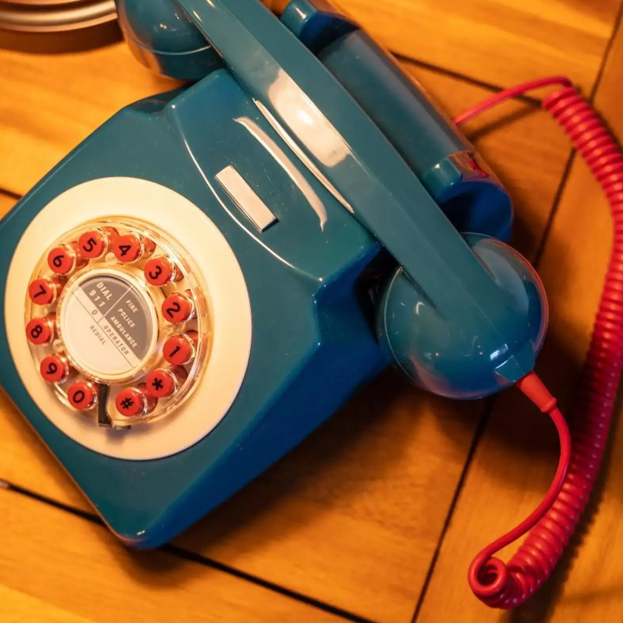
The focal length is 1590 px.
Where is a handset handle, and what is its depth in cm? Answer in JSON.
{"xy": [332, 136], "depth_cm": 57.6}
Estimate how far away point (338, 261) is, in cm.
59.9
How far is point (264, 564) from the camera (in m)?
0.686
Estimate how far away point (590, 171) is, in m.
0.724
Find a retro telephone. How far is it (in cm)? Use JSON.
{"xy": [252, 256], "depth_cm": 61.3}
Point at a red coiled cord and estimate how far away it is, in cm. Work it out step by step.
Pixel: (595, 368)
Edges: (523, 600), (595, 110)
Apparent span = sqrt((595 - 523)**2 + (600 - 110)**2) = 495 px
True span ~ 21.1 cm
Distance from the camera = focal length * true span / apparent span = 1590 * 21.1 / 495 = 67.8 cm
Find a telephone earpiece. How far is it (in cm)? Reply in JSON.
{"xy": [352, 151], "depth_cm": 57.5}
